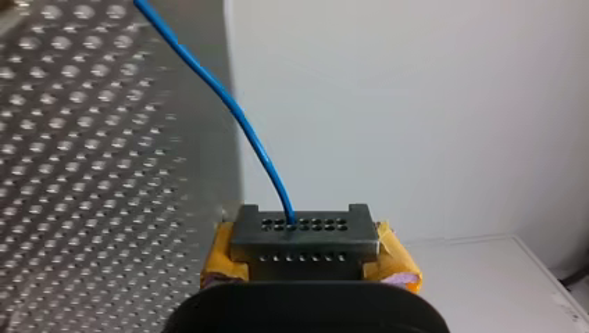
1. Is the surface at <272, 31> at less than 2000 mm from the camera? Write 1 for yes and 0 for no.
1
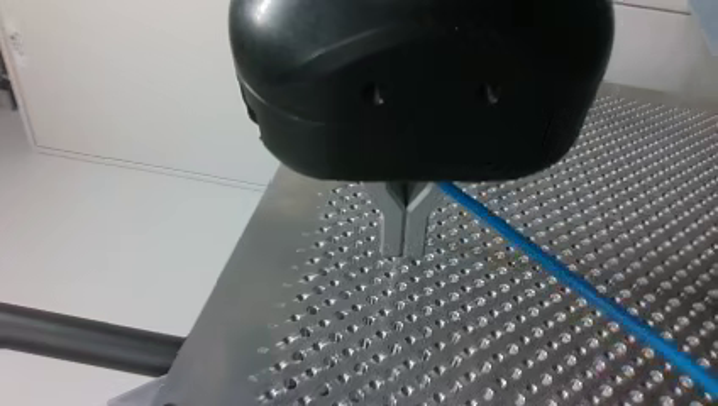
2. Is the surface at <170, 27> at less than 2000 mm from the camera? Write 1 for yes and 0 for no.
1
